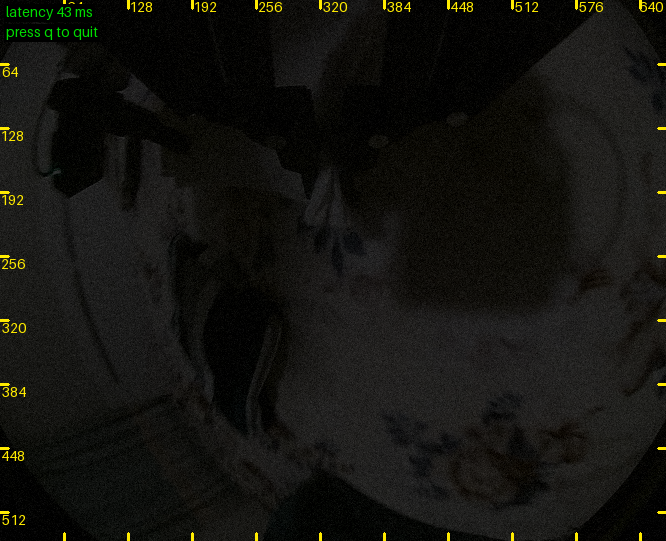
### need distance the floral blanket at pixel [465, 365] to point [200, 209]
approx 36.4 cm

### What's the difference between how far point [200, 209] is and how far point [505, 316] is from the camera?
Around 21.1 cm, I think.

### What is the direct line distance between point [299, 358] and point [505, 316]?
19.6 cm

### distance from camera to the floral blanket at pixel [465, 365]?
It's roughly 13.9 cm from the lens.

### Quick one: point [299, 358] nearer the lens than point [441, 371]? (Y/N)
N.

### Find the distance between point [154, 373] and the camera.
107.7 cm.

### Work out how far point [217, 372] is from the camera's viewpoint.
Its depth is about 27.4 cm.

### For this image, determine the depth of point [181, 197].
Maybe 37.4 cm.

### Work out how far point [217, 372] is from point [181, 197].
It comes to 29.1 cm.

